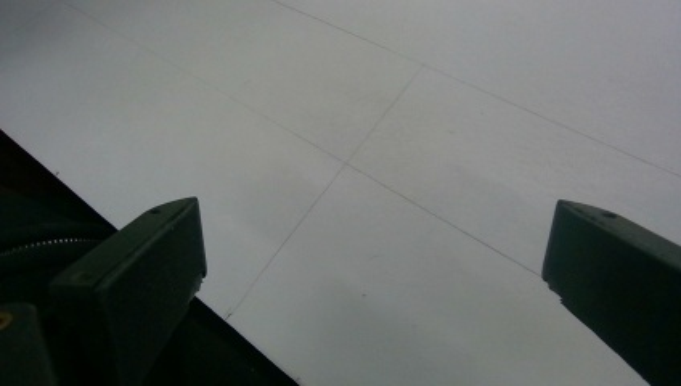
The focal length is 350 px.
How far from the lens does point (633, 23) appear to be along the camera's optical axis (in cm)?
24.0

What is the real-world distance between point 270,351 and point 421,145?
0.468 ft

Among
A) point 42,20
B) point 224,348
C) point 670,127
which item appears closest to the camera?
point 224,348

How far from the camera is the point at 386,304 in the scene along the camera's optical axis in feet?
0.58

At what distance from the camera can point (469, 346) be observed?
167 mm

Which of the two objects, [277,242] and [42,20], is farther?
[42,20]

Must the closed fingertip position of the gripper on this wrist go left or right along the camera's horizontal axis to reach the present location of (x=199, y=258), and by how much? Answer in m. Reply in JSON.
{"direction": "left", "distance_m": 0.046}

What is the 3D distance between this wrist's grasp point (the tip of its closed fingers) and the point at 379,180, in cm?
9.6

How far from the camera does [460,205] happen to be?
7.71 inches

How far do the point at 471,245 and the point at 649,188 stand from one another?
10.5 centimetres

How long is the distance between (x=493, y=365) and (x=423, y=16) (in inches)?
9.16

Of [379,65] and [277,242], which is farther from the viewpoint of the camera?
[379,65]

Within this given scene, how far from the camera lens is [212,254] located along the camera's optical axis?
196 millimetres

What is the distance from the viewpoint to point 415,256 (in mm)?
186

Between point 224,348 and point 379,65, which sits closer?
point 224,348

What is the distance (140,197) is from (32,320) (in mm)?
180

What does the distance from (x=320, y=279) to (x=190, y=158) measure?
116 mm

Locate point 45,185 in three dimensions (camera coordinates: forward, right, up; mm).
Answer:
(227, -193, 4)

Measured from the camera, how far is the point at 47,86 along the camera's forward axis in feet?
0.85

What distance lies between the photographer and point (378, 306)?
0.582 feet

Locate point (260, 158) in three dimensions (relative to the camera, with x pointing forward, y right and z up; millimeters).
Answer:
(219, -49, 21)

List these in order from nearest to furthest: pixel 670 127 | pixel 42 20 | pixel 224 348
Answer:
pixel 224 348, pixel 670 127, pixel 42 20

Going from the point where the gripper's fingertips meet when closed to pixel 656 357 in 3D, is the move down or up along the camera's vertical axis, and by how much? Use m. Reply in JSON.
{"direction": "down", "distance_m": 0.023}

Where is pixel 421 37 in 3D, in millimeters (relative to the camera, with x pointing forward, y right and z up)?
(250, 59, 111)

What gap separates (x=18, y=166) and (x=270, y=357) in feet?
0.72

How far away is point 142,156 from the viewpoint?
22.7 cm

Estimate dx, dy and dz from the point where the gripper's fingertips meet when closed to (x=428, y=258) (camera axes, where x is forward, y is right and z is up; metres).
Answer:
(0.073, 0.038, -0.028)
